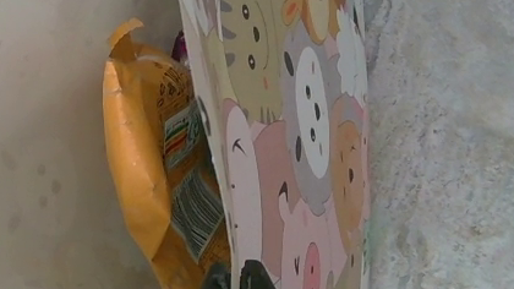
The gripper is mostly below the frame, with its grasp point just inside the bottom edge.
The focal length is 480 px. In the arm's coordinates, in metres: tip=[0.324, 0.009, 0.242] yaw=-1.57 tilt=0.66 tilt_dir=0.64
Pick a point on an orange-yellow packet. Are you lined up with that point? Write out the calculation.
Orange-yellow packet: pixel (154, 135)
Going straight down, the gripper lands at: (388, 185)
Gap right in the image ≈ -0.052 m
Gap up in the image ≈ 0.030 m
Image right, in the arm's axes = (cos(yaw), sin(yaw)) = (cos(-1.57), sin(-1.57)) = (0.001, -1.000)
Image up, in the arm's axes = (-sin(yaw), cos(yaw)) = (1.000, 0.001)
Move = gap right * image right + gap up * image up = -0.052 * (0.001, -1.000) + 0.030 * (1.000, 0.001) = (0.030, 0.052) m
New position = tip + move = (0.324, 0.009) + (0.030, 0.052) = (0.354, 0.061) m
Distance to move = sqrt(0.030^2 + 0.052^2) = 0.060 m
Lined up (within 0.02 m)? 0.060 >= 0.02, so no
